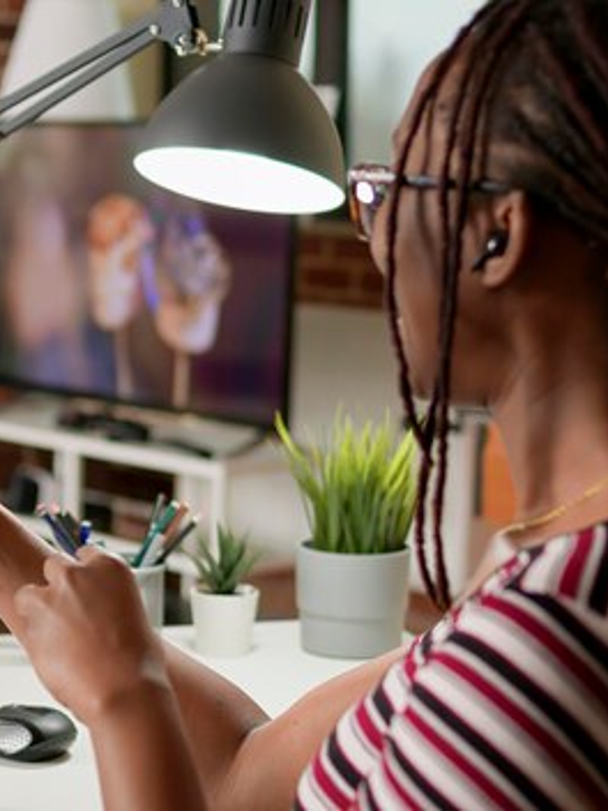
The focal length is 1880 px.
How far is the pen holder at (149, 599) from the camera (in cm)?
188.4
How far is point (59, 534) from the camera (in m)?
1.773
